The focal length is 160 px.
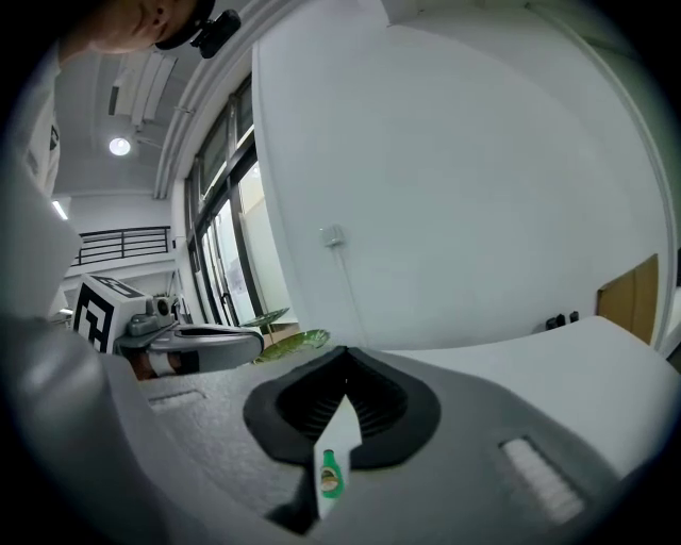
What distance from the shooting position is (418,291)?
1.854ft

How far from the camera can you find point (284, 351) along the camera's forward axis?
408 millimetres

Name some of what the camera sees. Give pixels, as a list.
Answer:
- little green bottle (332,473)

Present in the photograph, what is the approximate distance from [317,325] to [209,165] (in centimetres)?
339.2

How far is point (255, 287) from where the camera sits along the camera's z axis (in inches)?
63.40

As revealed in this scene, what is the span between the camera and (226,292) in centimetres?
196.4

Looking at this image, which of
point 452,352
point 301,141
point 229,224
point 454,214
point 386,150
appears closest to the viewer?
point 452,352

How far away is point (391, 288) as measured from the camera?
0.617 meters

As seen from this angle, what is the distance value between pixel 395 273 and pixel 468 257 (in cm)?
27.0

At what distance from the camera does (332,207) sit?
2.289 ft

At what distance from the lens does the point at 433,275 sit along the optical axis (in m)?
0.532

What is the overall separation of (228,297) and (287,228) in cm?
182.6

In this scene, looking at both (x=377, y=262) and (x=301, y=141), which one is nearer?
(x=377, y=262)

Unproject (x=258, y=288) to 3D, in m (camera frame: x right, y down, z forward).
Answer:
(-0.918, 0.221, 1.613)

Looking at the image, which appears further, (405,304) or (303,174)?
(303,174)

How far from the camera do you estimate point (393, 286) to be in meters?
0.612

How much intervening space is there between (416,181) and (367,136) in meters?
0.300

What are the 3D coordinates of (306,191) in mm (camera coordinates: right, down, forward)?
(-181, -391, 754)
